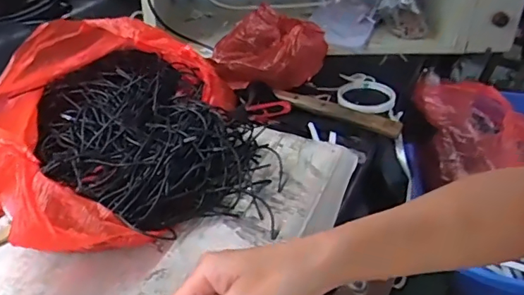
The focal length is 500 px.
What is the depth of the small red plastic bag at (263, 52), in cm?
81.6
